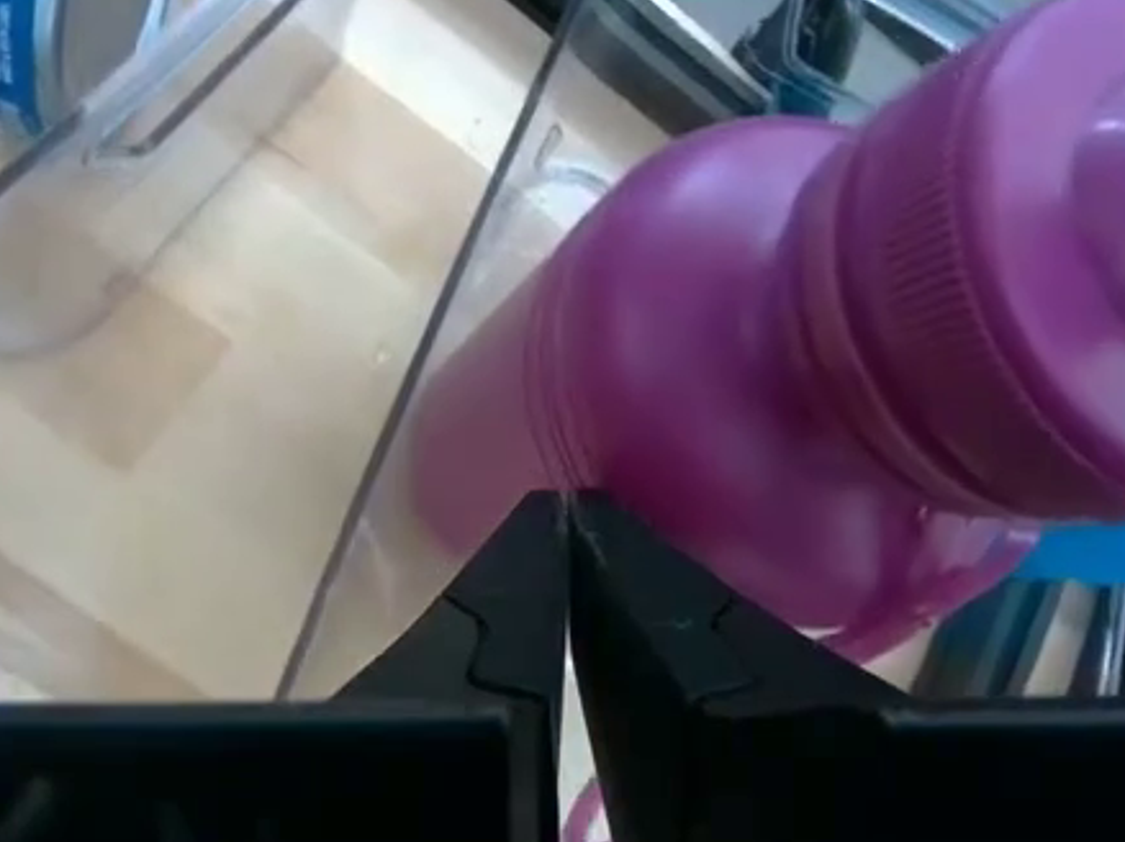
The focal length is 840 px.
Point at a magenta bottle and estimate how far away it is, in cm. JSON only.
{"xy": [907, 335], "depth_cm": 8.4}
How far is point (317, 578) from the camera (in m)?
0.220
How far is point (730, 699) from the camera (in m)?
0.058
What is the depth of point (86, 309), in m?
0.216
